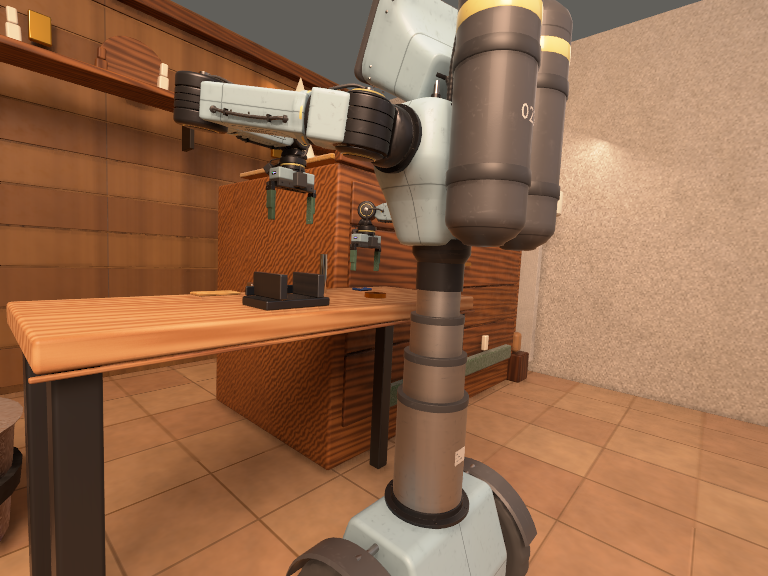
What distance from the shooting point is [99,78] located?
2.070 meters

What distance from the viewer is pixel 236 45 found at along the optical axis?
294.8 cm

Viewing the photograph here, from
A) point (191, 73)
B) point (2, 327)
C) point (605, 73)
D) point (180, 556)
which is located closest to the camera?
point (191, 73)

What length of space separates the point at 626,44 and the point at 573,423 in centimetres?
270.5

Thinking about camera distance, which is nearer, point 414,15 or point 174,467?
point 414,15

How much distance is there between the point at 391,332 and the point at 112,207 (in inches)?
87.26

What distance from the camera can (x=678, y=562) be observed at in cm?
119.6

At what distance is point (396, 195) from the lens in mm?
754

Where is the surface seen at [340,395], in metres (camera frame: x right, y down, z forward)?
(-0.188, 0.464, 1.610)

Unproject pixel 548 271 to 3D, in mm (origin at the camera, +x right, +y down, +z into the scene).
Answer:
(1380, -138, 3127)

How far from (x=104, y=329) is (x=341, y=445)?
126.8 cm

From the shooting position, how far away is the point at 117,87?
2.177 meters

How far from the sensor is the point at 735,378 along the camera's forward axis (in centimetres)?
238.5

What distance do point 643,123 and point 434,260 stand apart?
2.802 m

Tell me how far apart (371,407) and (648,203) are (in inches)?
96.15

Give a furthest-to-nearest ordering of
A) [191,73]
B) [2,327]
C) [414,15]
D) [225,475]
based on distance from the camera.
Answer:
[2,327] > [225,475] > [414,15] > [191,73]

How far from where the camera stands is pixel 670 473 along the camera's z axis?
67.68 inches

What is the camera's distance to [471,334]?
2.421 m

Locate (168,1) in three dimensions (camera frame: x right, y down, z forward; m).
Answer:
(-1.489, -1.980, 2.576)

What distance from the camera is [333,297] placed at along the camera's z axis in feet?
3.728

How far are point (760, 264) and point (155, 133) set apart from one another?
4101 mm

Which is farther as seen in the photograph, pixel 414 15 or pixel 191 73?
pixel 414 15

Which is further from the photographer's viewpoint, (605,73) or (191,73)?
(605,73)
